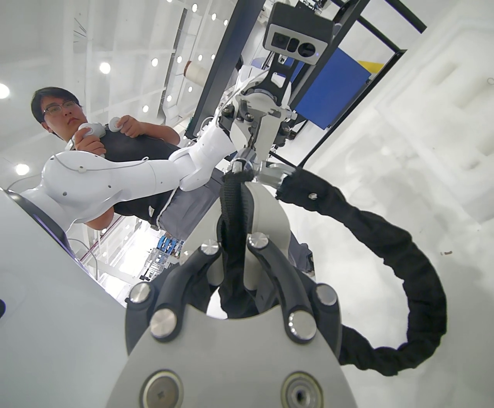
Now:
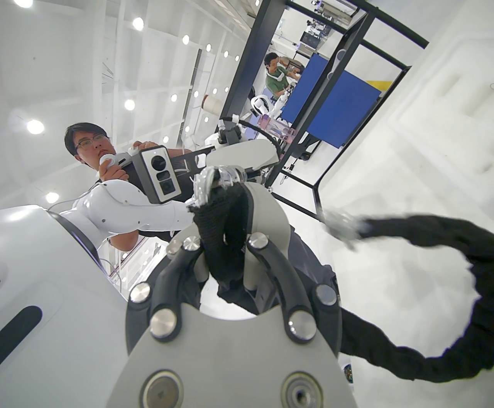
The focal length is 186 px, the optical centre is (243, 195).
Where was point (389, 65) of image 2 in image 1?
[383, 47]
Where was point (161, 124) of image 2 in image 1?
[140, 91]
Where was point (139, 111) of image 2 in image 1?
[115, 75]
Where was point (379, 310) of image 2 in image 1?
[352, 294]
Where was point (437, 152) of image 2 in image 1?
[425, 144]
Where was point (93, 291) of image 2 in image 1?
[60, 278]
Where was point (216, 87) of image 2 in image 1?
[201, 54]
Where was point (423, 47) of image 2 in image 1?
[421, 31]
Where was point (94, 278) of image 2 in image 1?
[61, 265]
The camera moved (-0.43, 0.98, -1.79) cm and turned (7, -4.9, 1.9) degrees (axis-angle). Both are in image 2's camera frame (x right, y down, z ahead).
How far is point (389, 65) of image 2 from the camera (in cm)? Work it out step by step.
In image 1: (383, 47)
Lens distortion: too large to triangulate
Depth: about 183.2 cm
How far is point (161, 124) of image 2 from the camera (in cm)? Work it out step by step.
In image 1: (140, 91)
Lens distortion: small
Corrected for the turn = (140, 91) rotated by (-7, 4.9, -1.9) degrees = (162, 125)
Disparity in x = 162 - 161 = 1 px, too small to triangulate
Depth: about 513.9 cm
